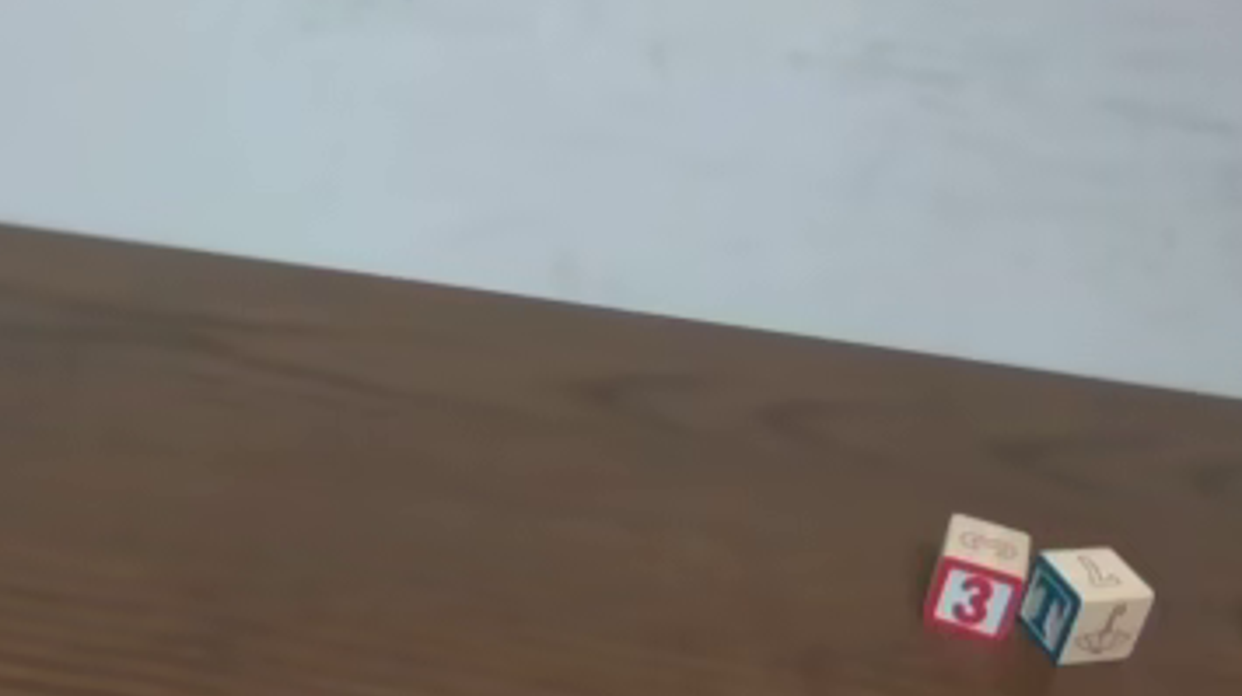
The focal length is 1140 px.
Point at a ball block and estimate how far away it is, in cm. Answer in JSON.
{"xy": [981, 568], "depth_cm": 39.0}
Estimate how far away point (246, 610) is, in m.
0.367
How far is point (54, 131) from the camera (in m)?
0.577
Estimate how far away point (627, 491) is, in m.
0.457
